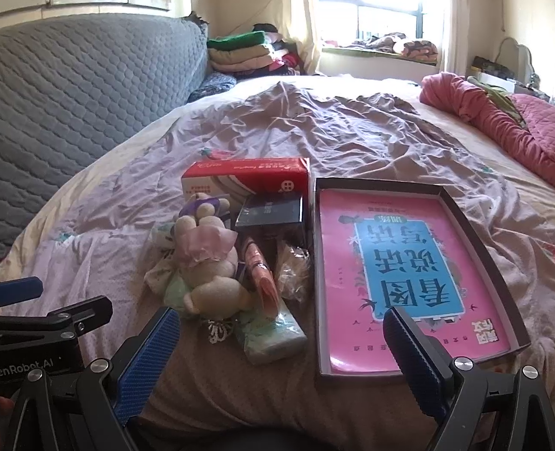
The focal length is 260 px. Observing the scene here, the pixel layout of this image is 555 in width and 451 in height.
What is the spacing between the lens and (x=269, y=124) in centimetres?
70.7

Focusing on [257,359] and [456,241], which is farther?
[456,241]

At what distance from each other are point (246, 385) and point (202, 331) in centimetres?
6.9

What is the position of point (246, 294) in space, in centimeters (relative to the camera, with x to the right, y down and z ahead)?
(-2.8, 6.2, 23.2)

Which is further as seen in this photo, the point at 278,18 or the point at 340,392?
the point at 278,18

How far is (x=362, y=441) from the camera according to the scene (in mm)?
170

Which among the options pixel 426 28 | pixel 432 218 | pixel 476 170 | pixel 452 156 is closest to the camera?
pixel 432 218

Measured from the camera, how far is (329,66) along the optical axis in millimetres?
2538

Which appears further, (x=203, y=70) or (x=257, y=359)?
(x=203, y=70)

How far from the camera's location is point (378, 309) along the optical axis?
24.7 cm

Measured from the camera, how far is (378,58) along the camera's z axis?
2399 mm

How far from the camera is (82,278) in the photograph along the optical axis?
11.45 inches

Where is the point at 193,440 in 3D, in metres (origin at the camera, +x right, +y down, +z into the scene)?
(-0.088, 0.219, 0.194)

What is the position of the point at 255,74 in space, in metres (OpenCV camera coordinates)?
(-0.166, -1.109, 1.721)

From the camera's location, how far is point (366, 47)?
100.01 inches

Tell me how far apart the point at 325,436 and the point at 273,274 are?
0.166m

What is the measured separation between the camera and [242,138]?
66.0cm

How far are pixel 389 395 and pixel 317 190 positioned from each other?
300 mm

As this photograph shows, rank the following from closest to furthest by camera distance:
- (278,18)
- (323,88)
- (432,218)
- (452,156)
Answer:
(432,218) → (452,156) → (323,88) → (278,18)

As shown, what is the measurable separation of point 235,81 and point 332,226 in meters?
1.584

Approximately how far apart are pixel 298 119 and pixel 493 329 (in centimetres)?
66.8

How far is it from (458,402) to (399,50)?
10.972 feet

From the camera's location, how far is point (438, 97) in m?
0.943
